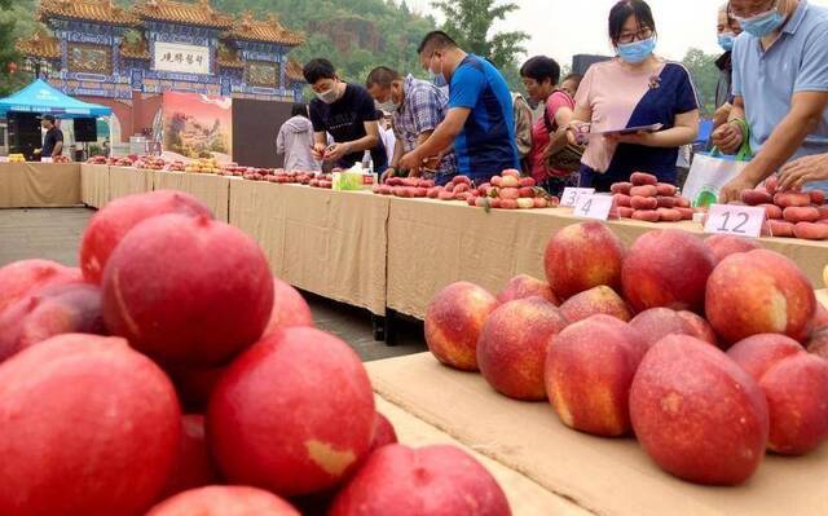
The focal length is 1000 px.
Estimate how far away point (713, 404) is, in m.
2.32
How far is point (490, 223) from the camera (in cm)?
451.6
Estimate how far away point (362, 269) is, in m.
5.46
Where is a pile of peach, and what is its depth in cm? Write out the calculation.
Location: (650, 201)
Edges: (611, 190), (692, 211)
Size in pixels = √((692 - 611)² + (211 - 190)²) = 84 px
Real size ≈ 33.6 cm
Distance = focal length × real size / size in pixels = 1000 × 33.6 / 84 = 400.0 cm
